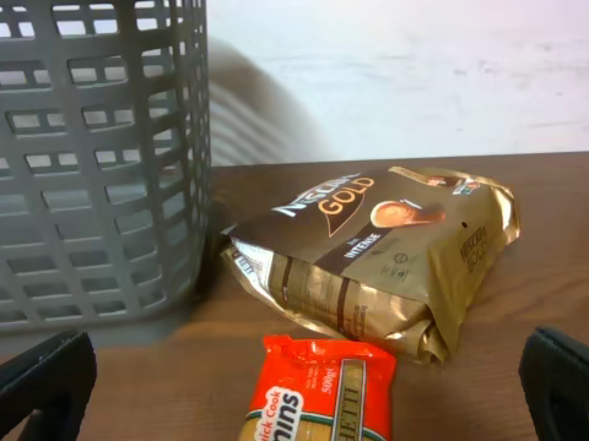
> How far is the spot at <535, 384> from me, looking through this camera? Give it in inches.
3.5
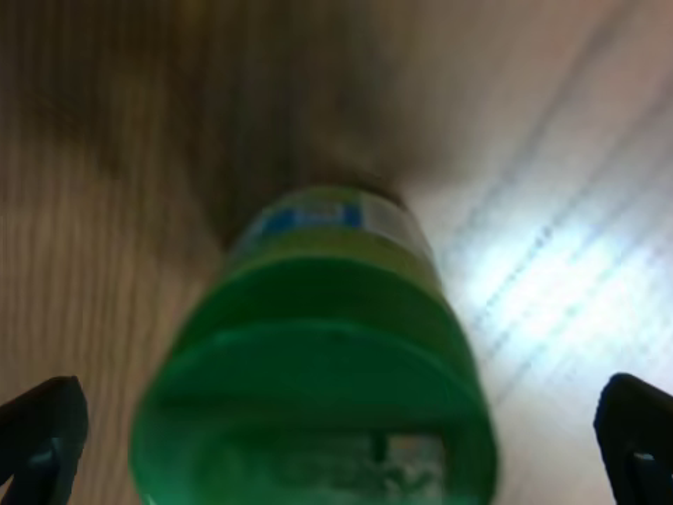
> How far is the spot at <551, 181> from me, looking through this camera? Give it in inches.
5.5
